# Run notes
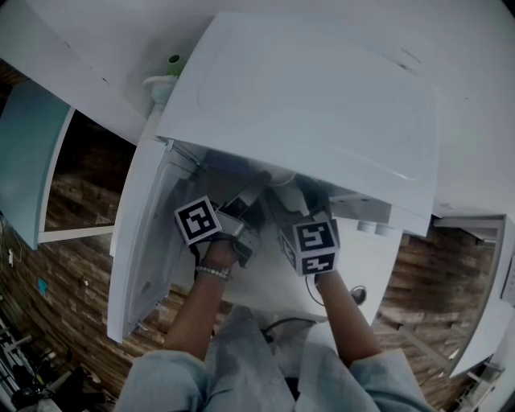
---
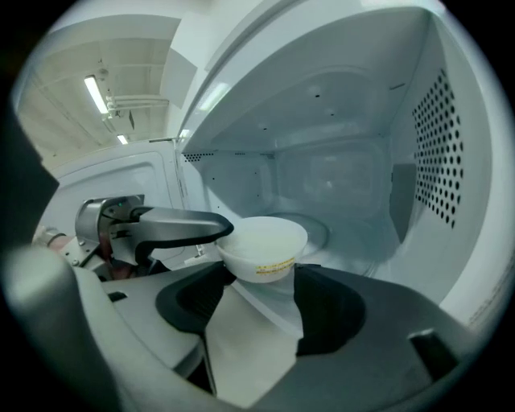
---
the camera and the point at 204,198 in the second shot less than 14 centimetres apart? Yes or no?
No
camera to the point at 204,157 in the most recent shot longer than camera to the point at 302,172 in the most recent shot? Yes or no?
No
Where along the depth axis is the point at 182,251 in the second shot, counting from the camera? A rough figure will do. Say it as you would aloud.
Twenty-one centimetres
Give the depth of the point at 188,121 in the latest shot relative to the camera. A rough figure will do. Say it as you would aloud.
Twelve centimetres
